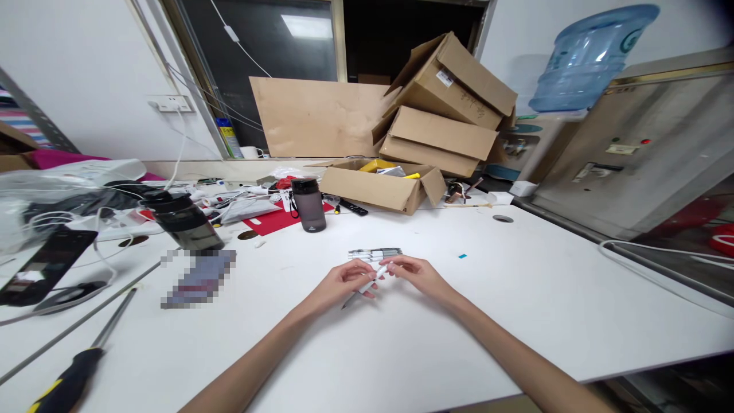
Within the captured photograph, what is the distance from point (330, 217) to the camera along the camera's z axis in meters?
0.679

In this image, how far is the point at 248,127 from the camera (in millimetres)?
1056

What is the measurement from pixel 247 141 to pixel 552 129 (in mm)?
1589

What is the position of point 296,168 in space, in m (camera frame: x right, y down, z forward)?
(-0.444, -0.269, 1.020)

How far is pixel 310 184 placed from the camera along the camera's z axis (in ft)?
1.657

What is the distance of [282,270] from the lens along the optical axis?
17.23 inches

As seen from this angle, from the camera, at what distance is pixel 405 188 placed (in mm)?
599

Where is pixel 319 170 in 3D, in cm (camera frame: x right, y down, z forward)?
(-33.6, -27.2, 108.9)

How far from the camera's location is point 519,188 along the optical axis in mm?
822

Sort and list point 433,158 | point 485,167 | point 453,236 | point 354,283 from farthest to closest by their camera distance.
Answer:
point 485,167 > point 433,158 > point 453,236 > point 354,283

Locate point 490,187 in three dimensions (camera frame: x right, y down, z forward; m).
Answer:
(0.623, -0.115, 0.965)

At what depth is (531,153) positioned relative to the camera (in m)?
0.875

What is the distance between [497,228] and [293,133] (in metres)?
1.207

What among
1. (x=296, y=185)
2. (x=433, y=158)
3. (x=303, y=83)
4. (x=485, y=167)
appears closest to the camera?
(x=296, y=185)

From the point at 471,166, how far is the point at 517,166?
354 millimetres

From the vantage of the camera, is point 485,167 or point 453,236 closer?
point 453,236

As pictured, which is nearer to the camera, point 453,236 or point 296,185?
point 296,185

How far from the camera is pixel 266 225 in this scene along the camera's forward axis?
2.041 ft

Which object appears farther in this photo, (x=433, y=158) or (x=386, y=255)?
(x=433, y=158)

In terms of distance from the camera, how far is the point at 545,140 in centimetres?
81.1

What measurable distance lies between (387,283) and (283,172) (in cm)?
91.0

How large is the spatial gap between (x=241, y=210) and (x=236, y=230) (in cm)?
9.8

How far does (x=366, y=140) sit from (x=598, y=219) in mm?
1125
